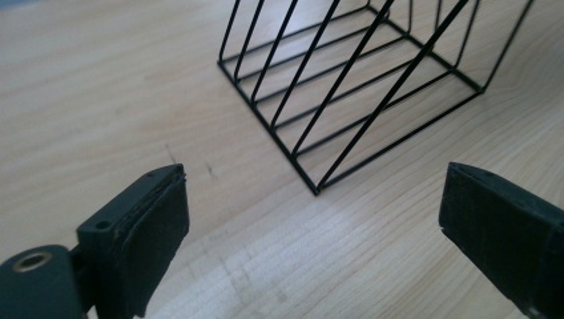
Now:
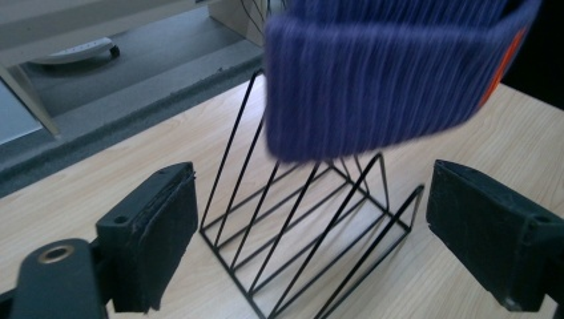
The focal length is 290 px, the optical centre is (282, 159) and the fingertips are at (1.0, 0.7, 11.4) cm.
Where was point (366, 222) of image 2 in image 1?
[426, 77]
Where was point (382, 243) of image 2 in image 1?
[445, 100]
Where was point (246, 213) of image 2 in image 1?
[261, 57]
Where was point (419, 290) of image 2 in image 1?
[490, 152]
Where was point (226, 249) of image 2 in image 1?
[245, 83]
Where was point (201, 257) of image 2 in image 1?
[218, 87]
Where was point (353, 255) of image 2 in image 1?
[406, 108]
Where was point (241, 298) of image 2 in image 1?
[261, 131]
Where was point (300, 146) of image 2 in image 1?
out of view
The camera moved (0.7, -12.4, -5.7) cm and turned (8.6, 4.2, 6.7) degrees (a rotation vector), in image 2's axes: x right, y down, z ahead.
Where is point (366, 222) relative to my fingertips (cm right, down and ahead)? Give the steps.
In image 1: (426, 77)
Lens distortion: small
With the camera's turn undone = (426, 77) rotated by (-8.6, -4.2, -6.7) degrees = (389, 110)
Disparity in y = 110 − 222 = -112 px
Pixels from centre = 110 − 159 = -49 px
Depth = (focal length × move down − pixels from centre × move ahead) ÷ disparity = (290 × (-12.4) − (-49) × (-5.7)) ÷ (-112) = (-3596 − 279.3) ÷ (-112) = -3875.3 ÷ (-112) = 34.6 cm
Right of the camera = (x − centre x) × depth ÷ focal length = (366 − 282) × 34.6 ÷ 290 = 10.0 cm
Down from the camera = (y − centre y) × depth ÷ focal length = (222 − 159) × 34.6 ÷ 290 = 7.5 cm
Offset = (right, down, depth) − fingertips = (10.0, 7.5, 34.6) − (1.0, 0.7, 11.4) = (9.0, 6.8, 23.2) cm
Between the fingers? no
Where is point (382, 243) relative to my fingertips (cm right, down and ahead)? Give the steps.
In image 1: (445, 100)
Lens distortion: small
With the camera's turn undone = (445, 100) rotated by (-8.6, -4.2, -6.7) degrees = (410, 129)
Disparity in y = 129 − 243 = -114 px
Pixels from centre = 129 − 159 = -30 px
Depth = (focal length × move down − pixels from centre × move ahead) ÷ disparity = (290 × (-12.4) − (-30) × (-5.7)) ÷ (-114) = (-3596 − 171) ÷ (-114) = -3767 ÷ (-114) = 33.0 cm
Right of the camera = (x − centre x) × depth ÷ focal length = (382 − 282) × 33.0 ÷ 290 = 11.4 cm
Down from the camera = (y − centre y) × depth ÷ focal length = (243 − 159) × 33.0 ÷ 290 = 9.6 cm
Offset = (right, down, depth) − fingertips = (11.4, 9.6, 33.0) − (1.0, 0.7, 11.4) = (10.4, 8.9, 21.6) cm
Between the fingers? no
